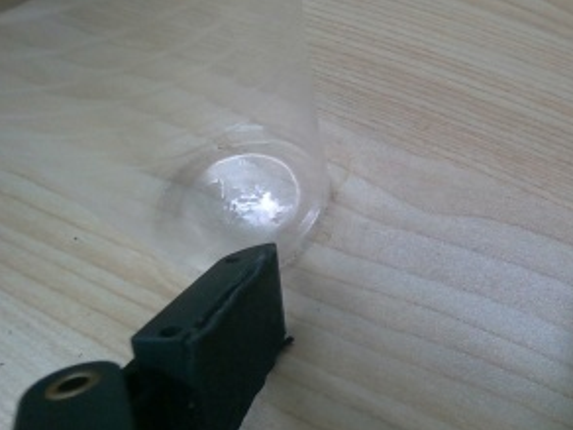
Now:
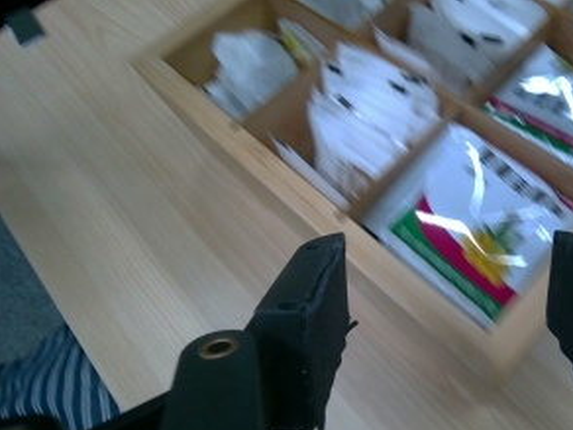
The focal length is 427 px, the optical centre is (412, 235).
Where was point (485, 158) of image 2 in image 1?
out of view
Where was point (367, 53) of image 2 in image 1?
out of view
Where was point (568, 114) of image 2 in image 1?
out of view
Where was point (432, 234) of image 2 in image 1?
out of view
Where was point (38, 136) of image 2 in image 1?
out of view
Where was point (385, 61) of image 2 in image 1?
out of view
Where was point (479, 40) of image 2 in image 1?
out of view
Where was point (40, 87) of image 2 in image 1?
out of view
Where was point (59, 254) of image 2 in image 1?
out of view
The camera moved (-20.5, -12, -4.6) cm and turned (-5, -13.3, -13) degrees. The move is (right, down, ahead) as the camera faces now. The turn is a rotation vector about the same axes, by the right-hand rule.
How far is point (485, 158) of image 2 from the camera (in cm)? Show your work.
Match in image 1: out of view, so can't triangulate
Depth by eye ≈ 17.1 cm
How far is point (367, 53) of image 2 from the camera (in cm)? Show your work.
Match in image 1: out of view, so can't triangulate
Depth by eye ≈ 19.4 cm
